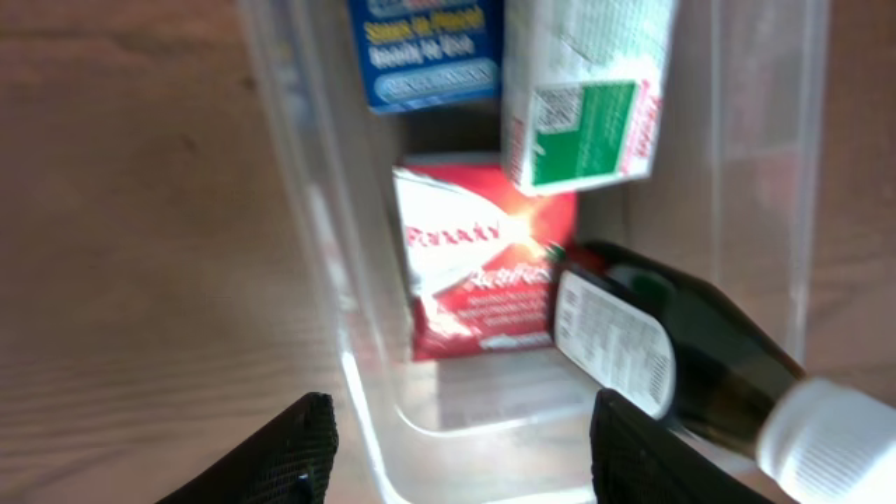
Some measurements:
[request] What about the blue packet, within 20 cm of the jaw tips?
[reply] yes
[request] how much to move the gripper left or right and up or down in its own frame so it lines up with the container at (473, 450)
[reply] 1.3 cm right and 14.1 cm down
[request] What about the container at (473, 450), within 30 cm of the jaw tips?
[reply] yes
